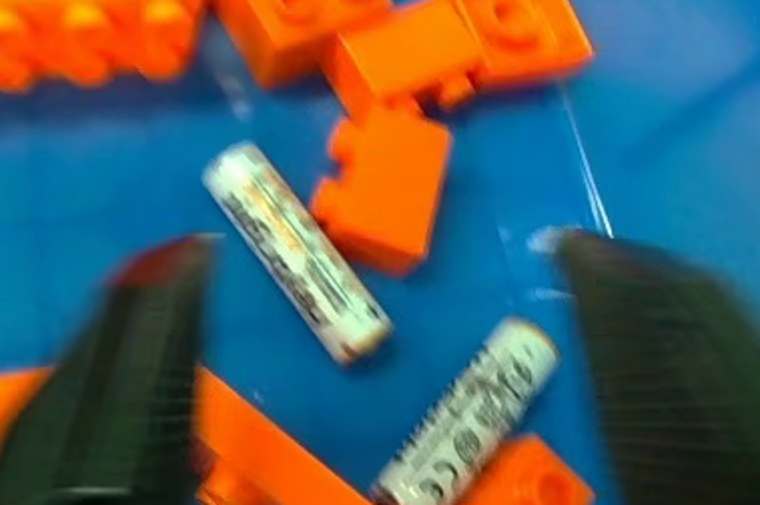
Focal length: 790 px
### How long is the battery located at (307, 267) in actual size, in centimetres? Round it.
approx. 5 cm

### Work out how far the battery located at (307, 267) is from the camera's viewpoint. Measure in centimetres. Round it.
approx. 15 cm

